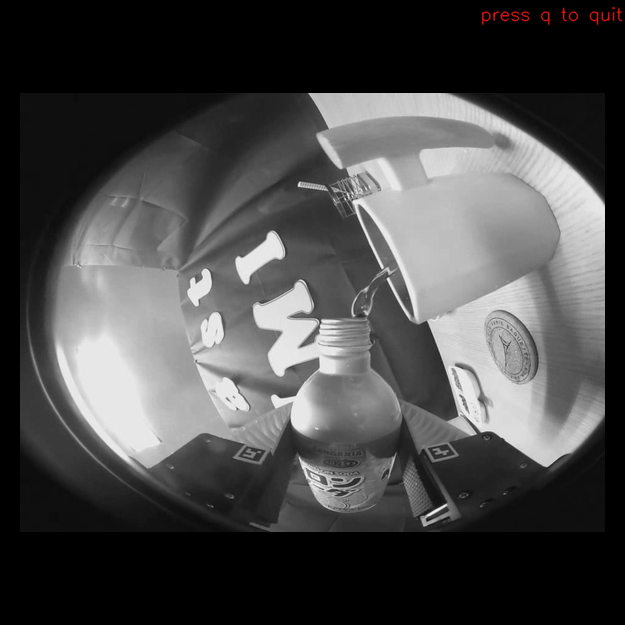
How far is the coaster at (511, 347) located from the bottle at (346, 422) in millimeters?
Looks like 131mm.
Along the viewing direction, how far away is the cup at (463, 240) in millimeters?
The cup at (463, 240) sits about 43mm away.
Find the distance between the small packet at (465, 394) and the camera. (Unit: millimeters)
223mm from the camera.
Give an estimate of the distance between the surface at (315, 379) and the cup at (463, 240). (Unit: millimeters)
Estimated: 99mm.
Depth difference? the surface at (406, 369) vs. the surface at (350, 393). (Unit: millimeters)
By about 479mm.
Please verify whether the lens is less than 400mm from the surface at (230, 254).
nope
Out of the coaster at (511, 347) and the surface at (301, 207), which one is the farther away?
The surface at (301, 207) is more distant.
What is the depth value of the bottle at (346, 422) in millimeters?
It's 81mm away.
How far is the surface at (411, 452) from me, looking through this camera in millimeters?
The surface at (411, 452) sits about 62mm away.
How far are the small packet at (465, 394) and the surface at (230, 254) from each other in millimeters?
I'd say 1097mm.
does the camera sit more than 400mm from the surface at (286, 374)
yep
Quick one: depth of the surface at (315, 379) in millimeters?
102mm or so.
